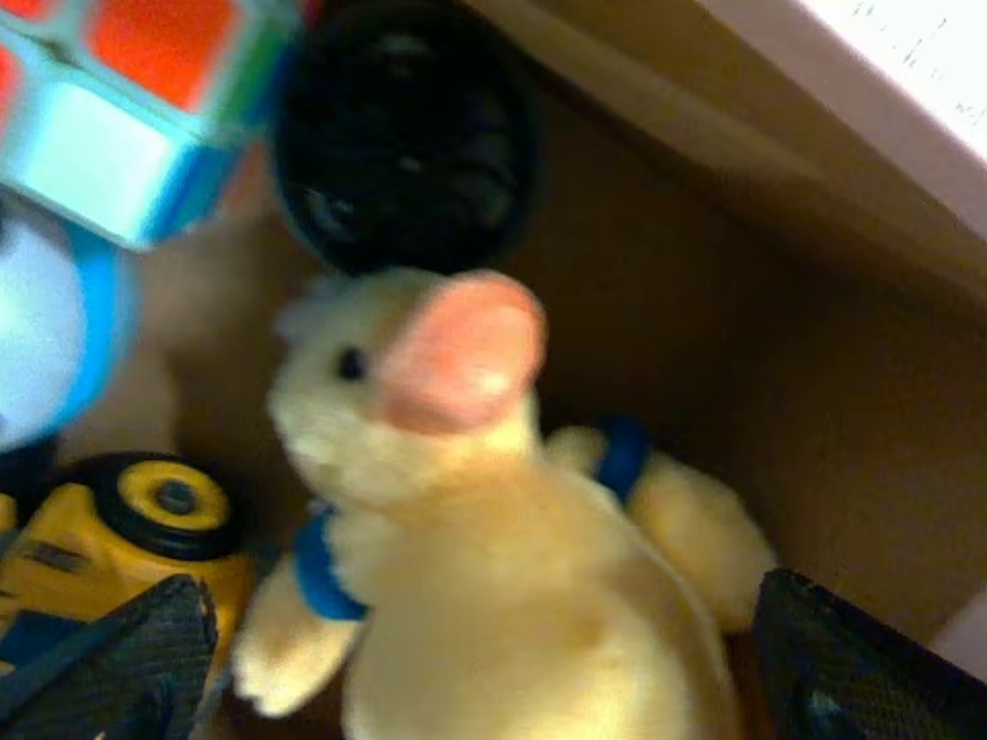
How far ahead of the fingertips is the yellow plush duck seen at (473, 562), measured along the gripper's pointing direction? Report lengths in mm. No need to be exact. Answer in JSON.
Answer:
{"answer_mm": 19}
